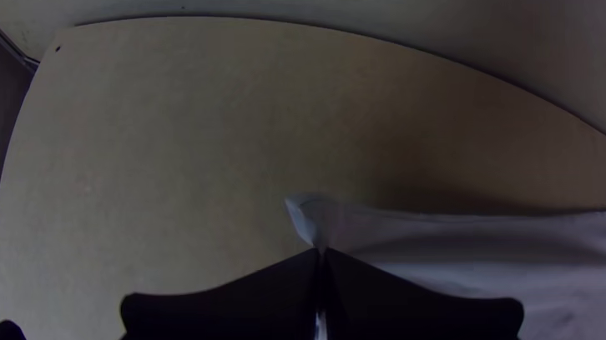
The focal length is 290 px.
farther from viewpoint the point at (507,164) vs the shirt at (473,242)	The point at (507,164)
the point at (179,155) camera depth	17.5 centimeters
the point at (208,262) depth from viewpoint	16.0 centimeters
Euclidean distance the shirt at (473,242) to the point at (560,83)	20.7 centimeters
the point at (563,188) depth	19.9 centimeters
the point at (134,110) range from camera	18.0 centimeters
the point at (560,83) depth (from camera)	19.7 centimeters
